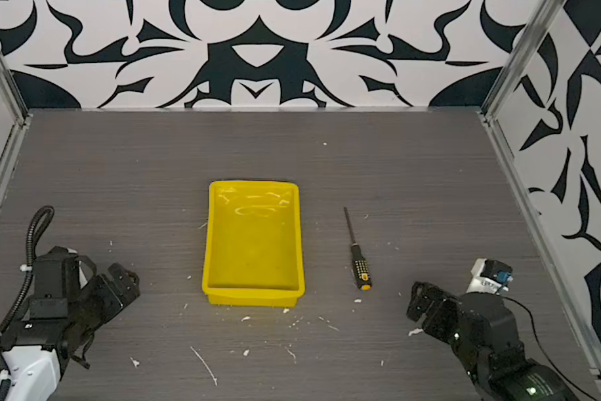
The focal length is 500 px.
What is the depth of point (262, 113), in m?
1.25
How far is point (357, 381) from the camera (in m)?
0.84
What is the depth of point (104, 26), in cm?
110.5
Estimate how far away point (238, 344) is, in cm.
87.3
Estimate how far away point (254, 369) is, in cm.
84.9
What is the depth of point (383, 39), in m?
1.13
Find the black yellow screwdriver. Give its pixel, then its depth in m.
(362, 271), 0.934 m
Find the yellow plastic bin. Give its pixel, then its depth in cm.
(252, 226), 102.1 cm
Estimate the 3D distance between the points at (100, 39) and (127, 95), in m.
0.17
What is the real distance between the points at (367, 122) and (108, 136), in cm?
65.6
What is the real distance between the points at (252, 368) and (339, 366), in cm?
14.9
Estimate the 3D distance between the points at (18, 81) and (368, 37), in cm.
84.4
